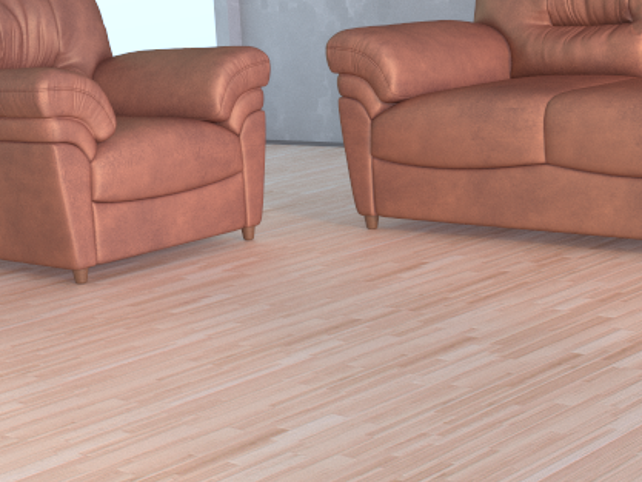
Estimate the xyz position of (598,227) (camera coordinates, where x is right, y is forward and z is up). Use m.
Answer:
(0.77, 3.90, 0.04)

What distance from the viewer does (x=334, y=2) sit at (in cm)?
664

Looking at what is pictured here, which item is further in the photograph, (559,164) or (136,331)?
(559,164)

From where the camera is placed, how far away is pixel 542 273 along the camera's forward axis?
146 inches

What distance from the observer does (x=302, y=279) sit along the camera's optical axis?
149 inches

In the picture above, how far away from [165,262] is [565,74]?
4.87 feet

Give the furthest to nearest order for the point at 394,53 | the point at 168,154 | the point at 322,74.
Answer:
the point at 322,74
the point at 394,53
the point at 168,154

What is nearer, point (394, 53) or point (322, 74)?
point (394, 53)

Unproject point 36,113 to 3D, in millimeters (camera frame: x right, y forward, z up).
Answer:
(-787, 3719, 353)

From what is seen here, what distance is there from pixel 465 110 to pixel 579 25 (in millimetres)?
784

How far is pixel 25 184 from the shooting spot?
386 centimetres

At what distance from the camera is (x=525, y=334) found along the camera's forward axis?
10.2 feet

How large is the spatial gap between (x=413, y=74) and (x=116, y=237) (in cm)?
110

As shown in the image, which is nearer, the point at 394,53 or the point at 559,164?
the point at 559,164

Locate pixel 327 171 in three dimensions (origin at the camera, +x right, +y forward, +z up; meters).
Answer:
(0.03, 5.91, 0.30)

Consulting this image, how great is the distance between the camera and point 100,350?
315cm

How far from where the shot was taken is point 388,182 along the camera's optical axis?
14.3ft

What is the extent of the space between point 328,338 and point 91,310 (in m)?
0.74

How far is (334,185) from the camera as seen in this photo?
18.0ft

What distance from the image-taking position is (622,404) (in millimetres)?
2582

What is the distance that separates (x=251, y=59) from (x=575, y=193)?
1.10 m

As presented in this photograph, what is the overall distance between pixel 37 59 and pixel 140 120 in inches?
23.7

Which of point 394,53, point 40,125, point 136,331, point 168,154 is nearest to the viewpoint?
point 136,331
